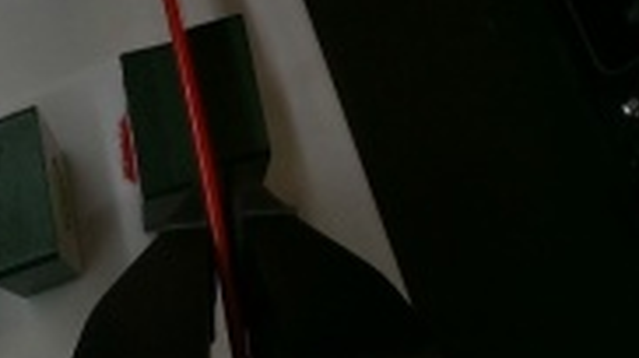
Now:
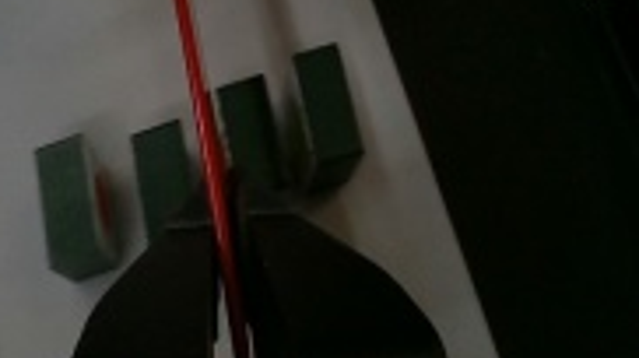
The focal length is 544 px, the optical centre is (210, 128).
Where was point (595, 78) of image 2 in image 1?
[549, 51]
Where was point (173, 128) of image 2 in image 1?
[27, 118]
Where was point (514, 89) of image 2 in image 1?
[456, 65]
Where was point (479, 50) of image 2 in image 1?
[414, 20]
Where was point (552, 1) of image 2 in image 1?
out of view
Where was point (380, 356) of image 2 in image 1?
on the gripper
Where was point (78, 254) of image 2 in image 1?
out of view
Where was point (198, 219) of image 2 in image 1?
on the gripper
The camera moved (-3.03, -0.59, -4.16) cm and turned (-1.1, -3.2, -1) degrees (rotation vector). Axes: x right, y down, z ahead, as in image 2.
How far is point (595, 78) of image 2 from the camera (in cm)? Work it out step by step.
In image 1: (549, 51)
Lens distortion: small, but non-square pixels can throw off triangulation
Estimated depth ≈ 21.9 cm
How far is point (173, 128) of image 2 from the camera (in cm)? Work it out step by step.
In image 1: (27, 118)
Lens distortion: small
With the camera's turn undone = (27, 118) rotated by (1.1, 3.2, 1) degrees = (60, 105)
Shift in x = 60 - 173 = -113 px
Pixels from centre = 60 - 210 = -150 px
Depth = (focal length · move right - pixels from centre · move ahead) / shift = (544 · (-3.03) - (-150) · (-4.16)) / (-113) = (-1648.32 - 624) / (-113) = -2272.32 / (-113) = 20.1 cm
